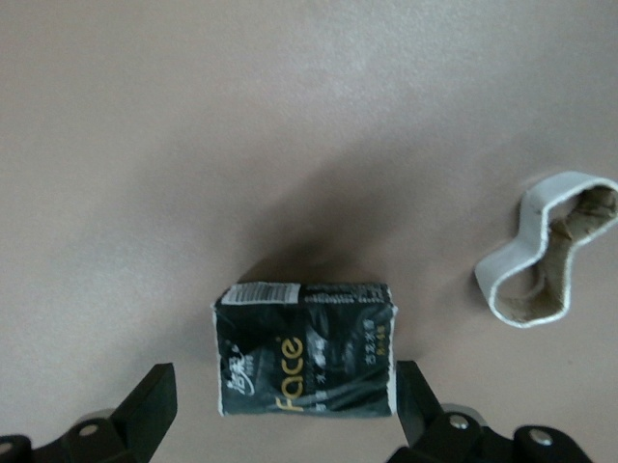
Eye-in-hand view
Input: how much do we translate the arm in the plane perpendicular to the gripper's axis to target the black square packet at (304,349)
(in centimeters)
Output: right by 0.8 centimeters, up by 1.5 centimeters
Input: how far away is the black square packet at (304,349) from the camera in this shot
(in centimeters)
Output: 14.8 centimeters
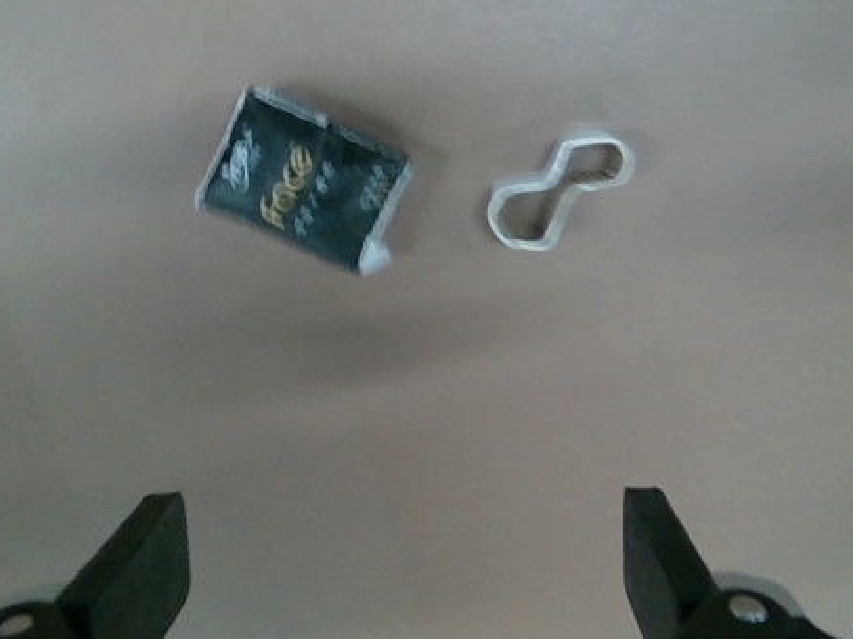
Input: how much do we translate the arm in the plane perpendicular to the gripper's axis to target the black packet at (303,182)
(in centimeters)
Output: left by 5.2 centimeters, up by 6.4 centimeters
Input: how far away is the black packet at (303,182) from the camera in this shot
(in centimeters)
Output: 31.3 centimeters
